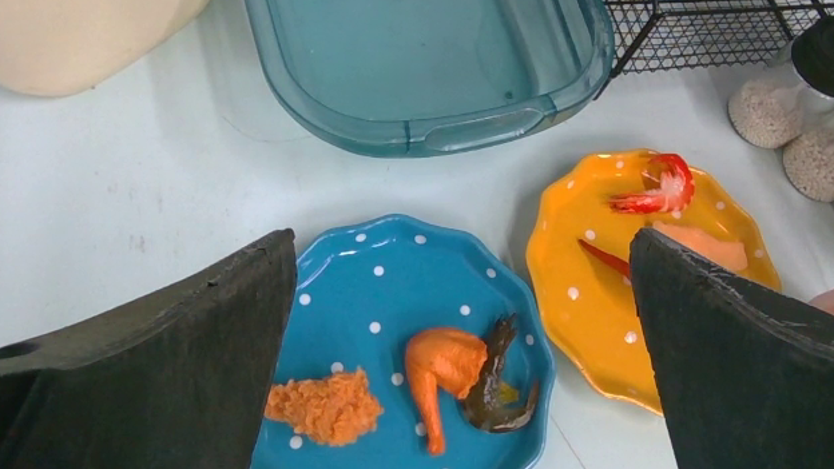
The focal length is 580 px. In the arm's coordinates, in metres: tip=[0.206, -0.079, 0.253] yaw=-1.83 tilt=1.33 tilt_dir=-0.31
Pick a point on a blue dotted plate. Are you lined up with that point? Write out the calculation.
Blue dotted plate: at (398, 275)
Spot straight below the gripper: (396, 366)
Error right in the image ~ -0.001 m
Error up in the image ~ 0.059 m
Image right, in the arm's axes = (cos(yaw), sin(yaw)) = (cos(-1.83), sin(-1.83)) = (-0.256, -0.967)
Image up, in the arm's axes = (-sin(yaw), cos(yaw)) = (0.967, -0.256)
Move = error right * image right + error up * image up = -0.001 * (-0.256, -0.967) + 0.059 * (0.967, -0.256) = (0.057, -0.014) m
Goal = tip + move = (0.206, -0.079) + (0.057, -0.014) = (0.263, -0.093) m
Length of the move = sqrt(0.057**2 + (-0.014)**2) = 0.059 m
Lined up (within 0.02 m)? 0.059 >= 0.02, so no
